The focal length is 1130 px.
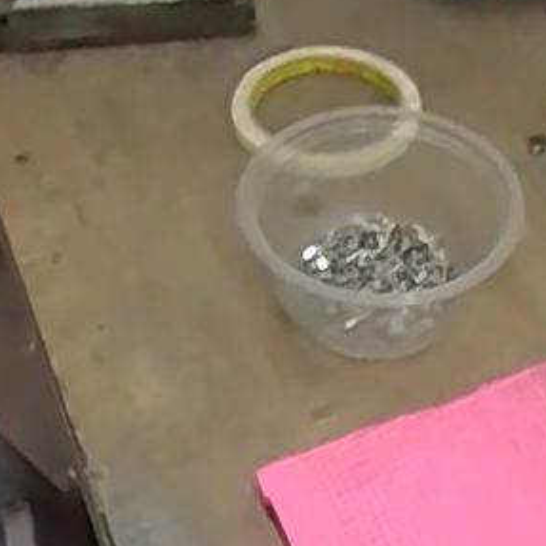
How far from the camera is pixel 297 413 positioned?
468 mm

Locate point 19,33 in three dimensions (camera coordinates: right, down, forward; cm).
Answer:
(-13.9, -13.2, 61.8)

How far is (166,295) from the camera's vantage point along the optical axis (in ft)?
1.67

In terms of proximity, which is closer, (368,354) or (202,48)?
(368,354)

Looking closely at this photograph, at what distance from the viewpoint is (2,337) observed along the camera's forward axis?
1.34 meters

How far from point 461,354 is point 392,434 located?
0.05 meters

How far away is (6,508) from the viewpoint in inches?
41.40

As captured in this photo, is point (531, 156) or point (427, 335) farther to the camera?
point (531, 156)

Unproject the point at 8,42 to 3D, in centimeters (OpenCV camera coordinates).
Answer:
(-14.6, -12.8, 62.5)

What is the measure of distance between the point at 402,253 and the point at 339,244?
0.095 feet

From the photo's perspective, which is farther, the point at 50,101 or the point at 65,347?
the point at 50,101

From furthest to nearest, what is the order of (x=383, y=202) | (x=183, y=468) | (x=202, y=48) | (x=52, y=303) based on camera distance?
(x=202, y=48)
(x=383, y=202)
(x=52, y=303)
(x=183, y=468)

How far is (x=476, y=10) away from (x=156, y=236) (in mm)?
244

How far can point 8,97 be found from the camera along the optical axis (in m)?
0.61

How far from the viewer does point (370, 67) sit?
0.59 metres

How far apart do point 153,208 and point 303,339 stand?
0.370 feet

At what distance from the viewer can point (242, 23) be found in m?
0.63

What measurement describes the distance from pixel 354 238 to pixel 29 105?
0.21 m

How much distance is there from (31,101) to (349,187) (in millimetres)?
186

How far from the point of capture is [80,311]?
0.50m

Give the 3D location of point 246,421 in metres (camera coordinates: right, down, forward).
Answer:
(-0.011, 0.060, 0.465)

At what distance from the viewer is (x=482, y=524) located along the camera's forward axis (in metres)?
0.42

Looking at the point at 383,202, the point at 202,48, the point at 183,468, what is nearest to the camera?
the point at 183,468
